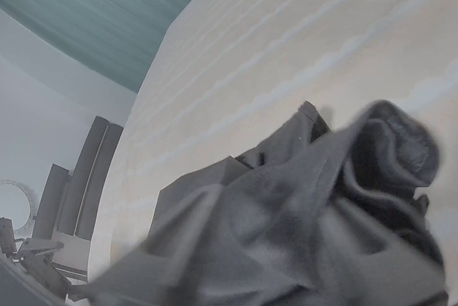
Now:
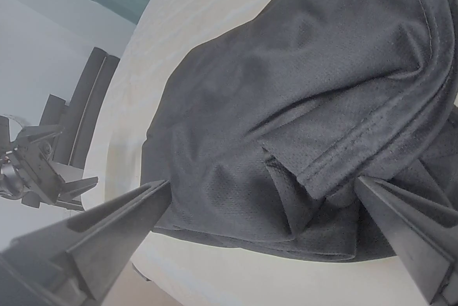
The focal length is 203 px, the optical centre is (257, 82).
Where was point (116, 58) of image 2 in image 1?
[117, 130]
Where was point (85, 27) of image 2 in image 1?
[86, 97]
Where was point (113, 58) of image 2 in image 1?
[115, 127]
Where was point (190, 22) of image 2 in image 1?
[178, 122]
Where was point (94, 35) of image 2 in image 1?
[95, 104]
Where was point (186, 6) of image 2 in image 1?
[175, 100]
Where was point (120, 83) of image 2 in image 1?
[119, 169]
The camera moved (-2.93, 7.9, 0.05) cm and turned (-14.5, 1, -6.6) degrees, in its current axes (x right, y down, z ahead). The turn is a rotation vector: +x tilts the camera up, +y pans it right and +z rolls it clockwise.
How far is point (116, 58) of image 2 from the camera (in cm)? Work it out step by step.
Same point in image 1: (117, 130)
Lens distortion: too large to triangulate
Estimated depth ≈ 191.3 cm
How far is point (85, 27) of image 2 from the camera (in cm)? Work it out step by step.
Same point in image 1: (86, 97)
Lens distortion: too large to triangulate
Estimated depth ≈ 169.3 cm
